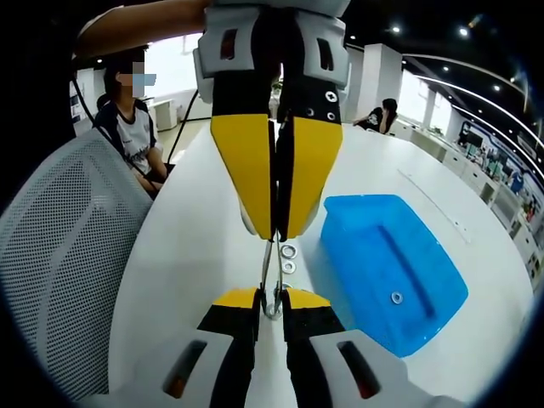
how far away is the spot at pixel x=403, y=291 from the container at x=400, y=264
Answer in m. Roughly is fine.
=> 0.04 meters.
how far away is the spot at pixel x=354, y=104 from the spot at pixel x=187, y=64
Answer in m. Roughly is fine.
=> 4.29 meters.
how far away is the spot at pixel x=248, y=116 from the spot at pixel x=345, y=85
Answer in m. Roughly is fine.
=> 0.05 meters.
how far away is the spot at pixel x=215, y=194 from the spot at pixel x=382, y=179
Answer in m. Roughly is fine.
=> 0.35 meters.
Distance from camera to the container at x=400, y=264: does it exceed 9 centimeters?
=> Yep.
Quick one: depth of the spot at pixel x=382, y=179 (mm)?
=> 351 millimeters.
